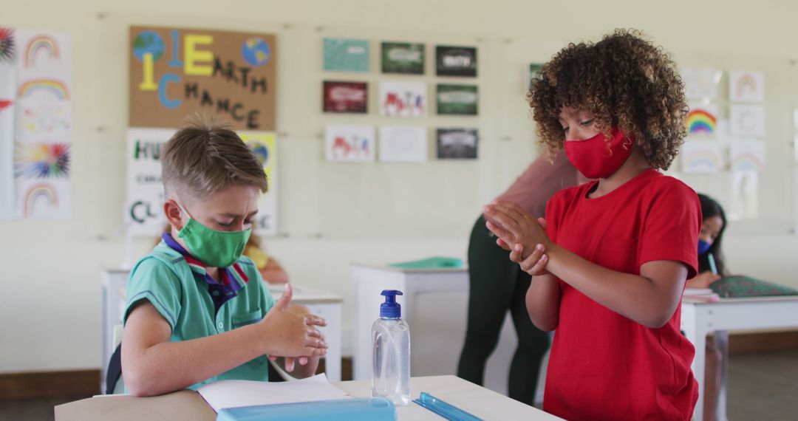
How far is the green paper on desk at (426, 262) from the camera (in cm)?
342.6
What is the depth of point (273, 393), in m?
0.96
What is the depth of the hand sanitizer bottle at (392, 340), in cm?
107.5
